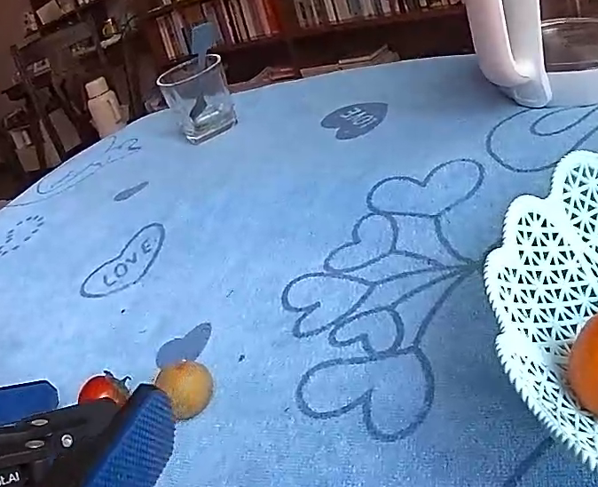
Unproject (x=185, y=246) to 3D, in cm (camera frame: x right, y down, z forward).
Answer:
(-8.0, 0.2, 38.1)

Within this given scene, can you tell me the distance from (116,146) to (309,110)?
26.2cm

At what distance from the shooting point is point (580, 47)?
0.361m

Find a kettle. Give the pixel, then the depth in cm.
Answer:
[560,11], 36.0 cm

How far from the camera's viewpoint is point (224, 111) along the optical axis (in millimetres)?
571

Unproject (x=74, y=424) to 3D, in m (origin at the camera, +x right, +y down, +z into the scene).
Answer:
(-0.094, 0.073, 0.202)

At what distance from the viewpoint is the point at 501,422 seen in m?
0.187

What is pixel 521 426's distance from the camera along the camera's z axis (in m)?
0.183

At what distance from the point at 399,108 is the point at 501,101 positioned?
9.4 centimetres

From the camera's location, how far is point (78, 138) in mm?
2364

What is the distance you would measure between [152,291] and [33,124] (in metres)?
3.501

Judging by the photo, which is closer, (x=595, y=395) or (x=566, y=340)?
(x=595, y=395)

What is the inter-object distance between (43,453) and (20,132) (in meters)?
3.894

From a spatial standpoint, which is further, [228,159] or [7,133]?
[7,133]

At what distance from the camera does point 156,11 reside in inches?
94.82

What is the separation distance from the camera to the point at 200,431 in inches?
9.31

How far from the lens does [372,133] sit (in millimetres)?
444

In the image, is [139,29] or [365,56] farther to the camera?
[139,29]
